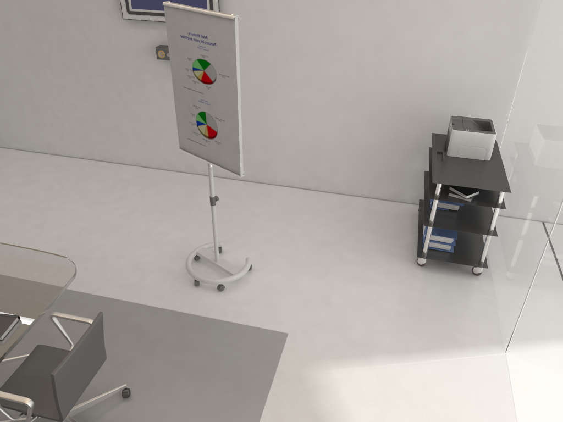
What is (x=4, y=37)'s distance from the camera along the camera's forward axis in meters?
5.28

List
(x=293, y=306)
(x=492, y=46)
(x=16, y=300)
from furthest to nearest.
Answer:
(x=492, y=46) > (x=293, y=306) > (x=16, y=300)

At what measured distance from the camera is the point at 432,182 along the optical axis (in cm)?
373

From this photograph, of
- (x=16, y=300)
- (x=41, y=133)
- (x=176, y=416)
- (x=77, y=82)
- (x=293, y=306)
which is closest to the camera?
(x=16, y=300)

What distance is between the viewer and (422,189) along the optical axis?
4982mm

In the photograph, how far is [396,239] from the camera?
14.9ft

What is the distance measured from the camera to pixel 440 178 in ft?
12.4

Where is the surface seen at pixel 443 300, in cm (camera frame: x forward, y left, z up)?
(386, -128, -71)

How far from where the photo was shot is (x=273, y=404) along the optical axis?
305cm

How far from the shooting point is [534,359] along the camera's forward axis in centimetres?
282

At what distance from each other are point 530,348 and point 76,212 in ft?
13.5

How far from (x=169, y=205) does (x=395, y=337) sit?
104 inches

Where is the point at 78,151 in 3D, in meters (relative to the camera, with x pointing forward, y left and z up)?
(5.85, 2.43, 0.71)

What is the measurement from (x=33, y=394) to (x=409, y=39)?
3.86 m

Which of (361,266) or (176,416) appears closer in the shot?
(176,416)

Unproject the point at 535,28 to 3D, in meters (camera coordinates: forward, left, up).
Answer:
(3.90, -2.03, 1.46)

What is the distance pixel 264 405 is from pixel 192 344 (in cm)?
72

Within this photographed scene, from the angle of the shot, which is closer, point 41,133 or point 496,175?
point 496,175

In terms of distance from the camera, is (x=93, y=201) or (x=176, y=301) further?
(x=93, y=201)

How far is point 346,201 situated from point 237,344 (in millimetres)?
2206

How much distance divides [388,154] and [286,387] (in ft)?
8.66

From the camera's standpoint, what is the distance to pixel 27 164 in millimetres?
5742

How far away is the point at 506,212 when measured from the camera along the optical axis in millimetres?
3957
